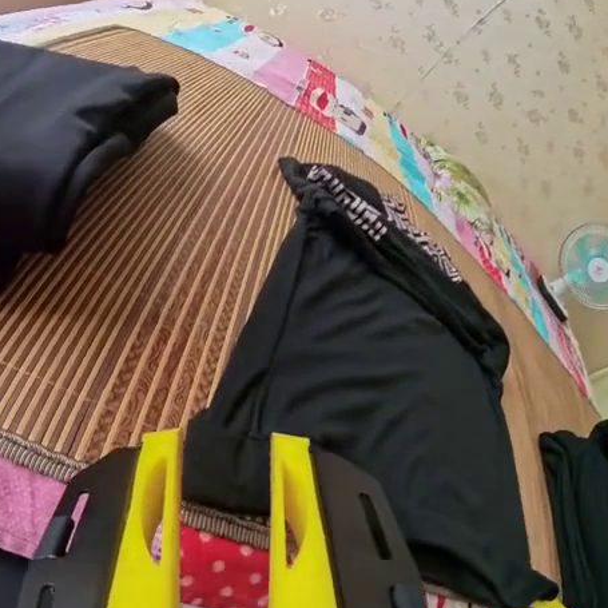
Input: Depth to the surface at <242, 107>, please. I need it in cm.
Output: approximately 63.9 cm
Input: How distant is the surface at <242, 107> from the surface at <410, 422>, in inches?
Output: approximately 22.5 in
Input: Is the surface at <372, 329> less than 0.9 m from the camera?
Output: yes
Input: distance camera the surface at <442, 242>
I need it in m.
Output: approximately 0.847 m
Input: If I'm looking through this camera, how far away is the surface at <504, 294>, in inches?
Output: approximately 39.9 in
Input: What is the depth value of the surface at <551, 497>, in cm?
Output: approximately 54.8 cm
